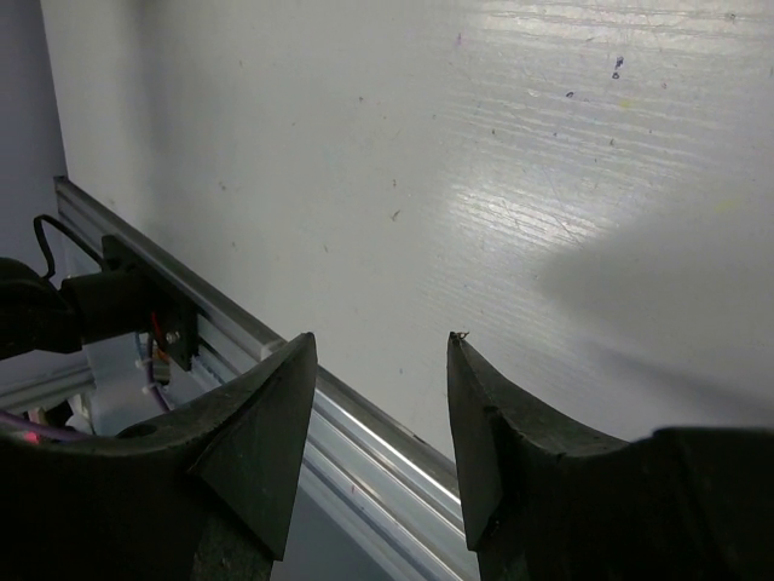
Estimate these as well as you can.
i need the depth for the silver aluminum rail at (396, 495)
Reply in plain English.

Roughly 0.265 m.

